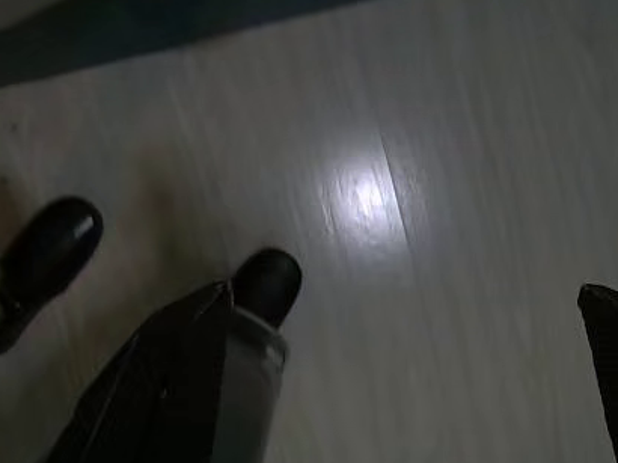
How far is the surface at 427,334 from me, looking through this camera, in m?
0.627 meters
What is the true 3D distance from the pale floor at 478,169 to the surface at 74,171, in m?
0.396 meters
